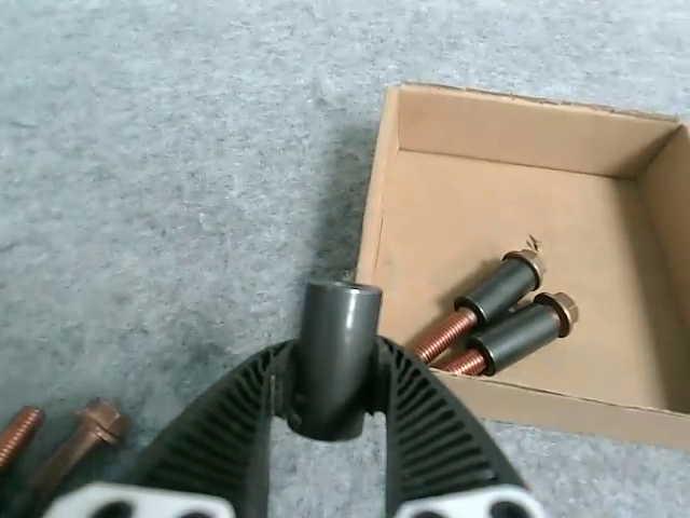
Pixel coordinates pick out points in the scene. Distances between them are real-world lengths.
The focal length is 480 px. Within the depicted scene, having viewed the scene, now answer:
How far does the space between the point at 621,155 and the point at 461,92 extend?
92 mm

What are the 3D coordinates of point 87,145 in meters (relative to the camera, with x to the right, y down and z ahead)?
(-0.141, -0.060, 0.256)

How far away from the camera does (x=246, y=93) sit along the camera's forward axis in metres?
0.29

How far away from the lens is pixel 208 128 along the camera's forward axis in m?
0.27

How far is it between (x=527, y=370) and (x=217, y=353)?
0.12m

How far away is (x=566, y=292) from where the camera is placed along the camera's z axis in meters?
0.22

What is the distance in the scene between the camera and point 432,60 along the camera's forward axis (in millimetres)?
329

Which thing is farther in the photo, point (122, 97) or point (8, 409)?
point (122, 97)

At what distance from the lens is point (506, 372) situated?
0.19 metres

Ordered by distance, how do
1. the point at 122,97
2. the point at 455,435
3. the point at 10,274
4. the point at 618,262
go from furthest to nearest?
the point at 122,97 → the point at 618,262 → the point at 10,274 → the point at 455,435

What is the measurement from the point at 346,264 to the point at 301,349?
0.368ft

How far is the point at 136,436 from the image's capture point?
0.17 meters

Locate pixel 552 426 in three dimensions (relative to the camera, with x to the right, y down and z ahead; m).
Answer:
(0.070, 0.061, 0.176)

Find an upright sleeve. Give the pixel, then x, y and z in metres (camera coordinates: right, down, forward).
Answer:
(337, 345), at (-0.004, 0.018, 0.102)

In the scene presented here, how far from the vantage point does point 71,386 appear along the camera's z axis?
178 millimetres

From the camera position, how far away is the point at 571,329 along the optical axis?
0.631 feet

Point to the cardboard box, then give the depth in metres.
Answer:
(378, 205), 0.191 metres

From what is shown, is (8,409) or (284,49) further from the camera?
(284,49)

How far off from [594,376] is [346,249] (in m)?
0.12
